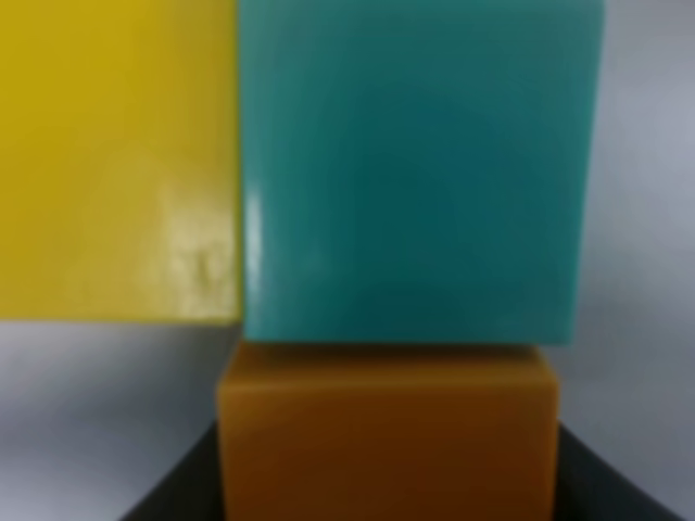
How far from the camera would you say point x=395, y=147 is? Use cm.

Approximately 8.1 cm.

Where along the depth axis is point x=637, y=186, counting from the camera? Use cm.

11.4 cm, roughly.

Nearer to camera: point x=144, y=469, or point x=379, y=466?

Point x=379, y=466 is closer.

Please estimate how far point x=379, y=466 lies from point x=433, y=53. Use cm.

They're about 5.4 cm apart.

